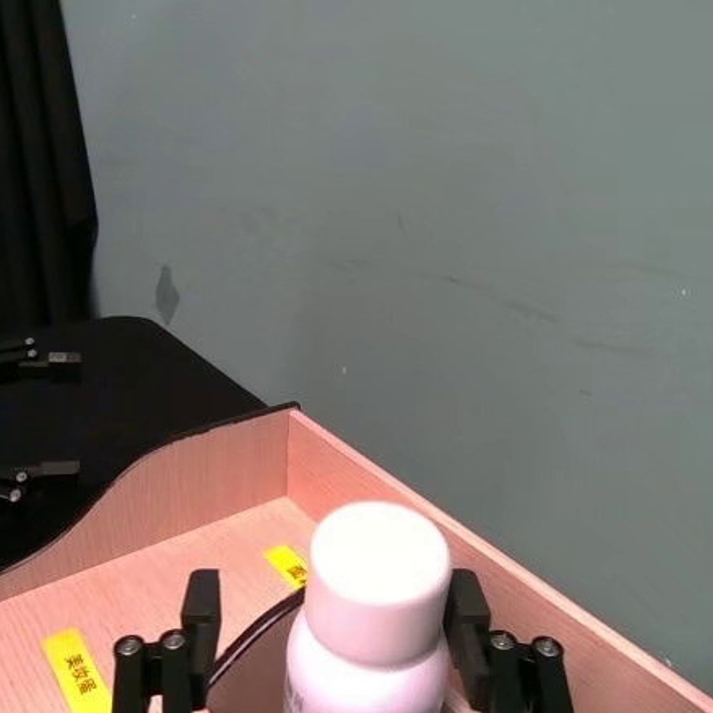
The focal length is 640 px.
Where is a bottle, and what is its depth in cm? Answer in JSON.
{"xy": [366, 650], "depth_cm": 15.1}
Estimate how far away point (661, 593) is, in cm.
33.9
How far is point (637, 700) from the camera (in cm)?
19.8
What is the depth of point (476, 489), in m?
0.43
